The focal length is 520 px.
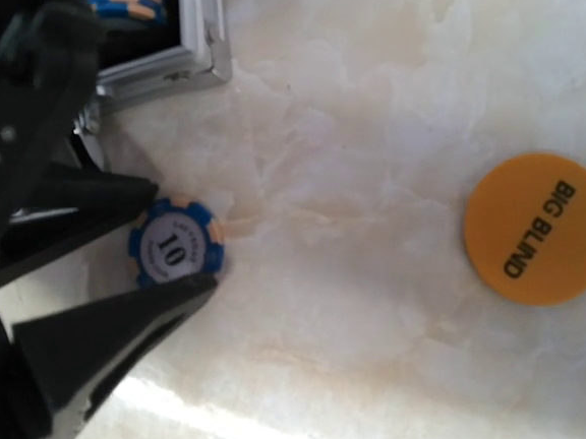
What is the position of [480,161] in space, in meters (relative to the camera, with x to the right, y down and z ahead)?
(0.062, -0.019, 0.164)

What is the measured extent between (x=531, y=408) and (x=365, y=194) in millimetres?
90

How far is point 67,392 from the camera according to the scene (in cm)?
10.8

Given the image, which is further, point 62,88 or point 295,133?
point 295,133

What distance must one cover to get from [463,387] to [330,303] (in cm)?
5.3

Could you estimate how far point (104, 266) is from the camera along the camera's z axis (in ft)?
0.665

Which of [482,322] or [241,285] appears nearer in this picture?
[482,322]

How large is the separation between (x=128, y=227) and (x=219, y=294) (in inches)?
1.84

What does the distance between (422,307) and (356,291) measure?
0.074 feet

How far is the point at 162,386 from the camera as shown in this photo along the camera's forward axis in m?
0.192

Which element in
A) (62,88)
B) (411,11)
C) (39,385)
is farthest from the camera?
(411,11)

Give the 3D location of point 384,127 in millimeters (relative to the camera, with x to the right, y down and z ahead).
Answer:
(31, -31, 174)

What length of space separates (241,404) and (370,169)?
9.6 centimetres

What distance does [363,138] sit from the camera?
6.93 inches

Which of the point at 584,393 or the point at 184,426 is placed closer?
the point at 584,393

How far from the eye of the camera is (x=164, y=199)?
0.196 metres

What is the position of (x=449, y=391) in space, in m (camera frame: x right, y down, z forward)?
(0.051, 0.057, 0.162)

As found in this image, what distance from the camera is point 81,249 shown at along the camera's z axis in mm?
206

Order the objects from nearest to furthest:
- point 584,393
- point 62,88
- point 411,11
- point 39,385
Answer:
point 62,88 < point 39,385 < point 584,393 < point 411,11

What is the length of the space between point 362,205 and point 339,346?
4.8 cm

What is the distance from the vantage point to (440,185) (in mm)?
168

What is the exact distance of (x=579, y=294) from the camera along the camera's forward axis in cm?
15.0

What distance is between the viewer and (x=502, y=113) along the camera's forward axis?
16.3 centimetres
